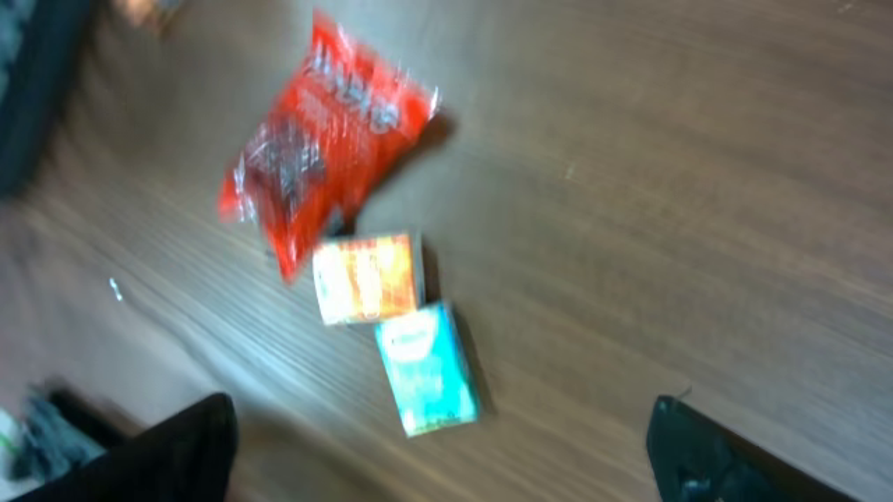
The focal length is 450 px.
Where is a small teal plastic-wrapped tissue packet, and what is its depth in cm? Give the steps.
Location: (426, 367)
Opposite edges: (410, 314), (444, 427)
Apparent span = sqrt((444 - 410)^2 + (427 - 314)^2) = 118 px
Physical span ≈ 7.9 cm
Distance from the camera = focal length * physical span / apparent span = 450 * 7.9 / 118 = 30.1 cm
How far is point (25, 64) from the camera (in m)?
0.385
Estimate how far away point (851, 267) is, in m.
0.255
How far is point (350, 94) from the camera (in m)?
0.306
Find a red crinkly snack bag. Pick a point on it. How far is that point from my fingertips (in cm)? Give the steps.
Where the fingertips would meet: at (441, 416), depth ≈ 9.5 cm
Red crinkly snack bag: at (352, 112), depth ≈ 30.2 cm
Ahead = object depth - fingertip depth = 30.2 - 9.5 = 20.7 cm
Right of the fingertips ≈ -6.0 cm
Down from the fingertips ≈ -12.7 cm
Total distance = sqrt(ahead^2 + right^2 + down^2) = sqrt(20.7^2 + (-6.0)^2 + (-12.7)^2) = 25.0 cm
